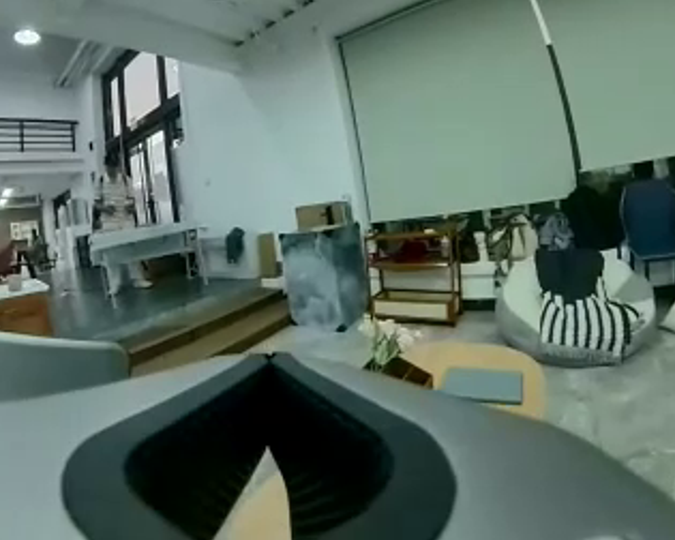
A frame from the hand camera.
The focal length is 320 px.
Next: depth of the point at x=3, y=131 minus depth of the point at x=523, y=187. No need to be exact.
6 ft.
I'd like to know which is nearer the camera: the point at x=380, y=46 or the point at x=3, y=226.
The point at x=380, y=46.
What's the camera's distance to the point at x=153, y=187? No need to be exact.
15 ft.
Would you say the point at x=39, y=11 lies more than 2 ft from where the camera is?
Yes.
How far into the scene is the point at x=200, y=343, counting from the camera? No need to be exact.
7 ft.
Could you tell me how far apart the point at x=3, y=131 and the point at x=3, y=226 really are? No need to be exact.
15 ft.
